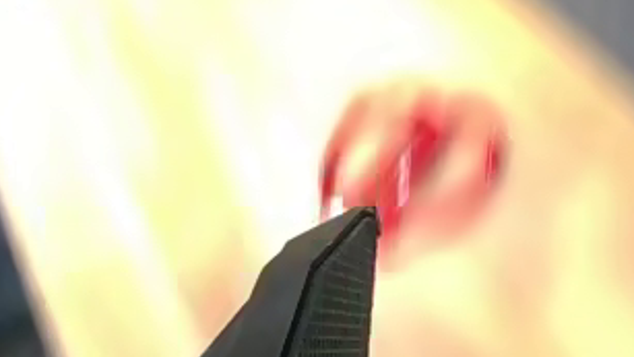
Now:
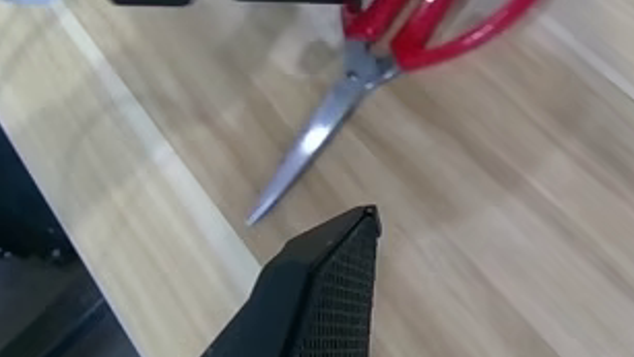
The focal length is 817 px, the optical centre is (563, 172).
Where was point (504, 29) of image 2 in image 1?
[450, 234]
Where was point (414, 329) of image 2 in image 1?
out of view
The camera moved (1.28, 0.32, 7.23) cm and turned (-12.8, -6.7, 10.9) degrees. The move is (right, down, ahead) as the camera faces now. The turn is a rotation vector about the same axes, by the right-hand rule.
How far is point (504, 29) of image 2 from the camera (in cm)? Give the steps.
Same point in image 1: (450, 234)
Lens distortion: small
Corrected for the turn = (450, 234) rotated by (12.8, 6.7, -10.9) degrees = (542, 63)
Disparity in x = 542 - 504 = 38 px
Pixels from centre = 542 - 563 = -21 px
Depth = (focal length * move right - pixels from centre * move ahead) / disparity = (817 * 1.28 - (-21) * 7.23) / 38 = (1045.76 - (-151.83)) / 38 = 1197.59 / 38 = 31.5 cm
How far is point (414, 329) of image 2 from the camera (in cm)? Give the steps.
Same point in image 1: out of view, so can't triangulate
Depth by eye ≈ 27.8 cm
